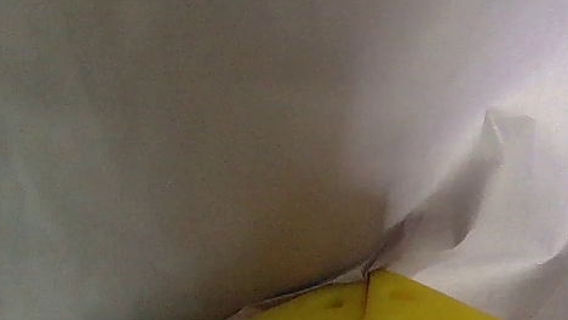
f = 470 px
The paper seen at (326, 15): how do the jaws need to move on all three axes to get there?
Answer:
0.6 cm to the left, 5.7 cm up, 0.4 cm back
